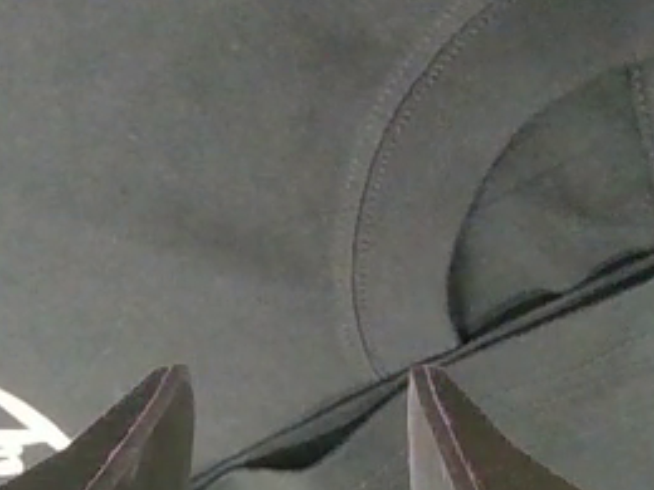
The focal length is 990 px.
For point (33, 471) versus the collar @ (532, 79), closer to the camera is point (33, 471).
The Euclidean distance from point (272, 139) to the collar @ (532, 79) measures 57 mm.
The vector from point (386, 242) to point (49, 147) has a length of 82 mm.
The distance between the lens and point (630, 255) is 207 mm.
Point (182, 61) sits 211 mm from the camera.
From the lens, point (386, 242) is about 219 mm away.
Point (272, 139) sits 215 mm from the camera.
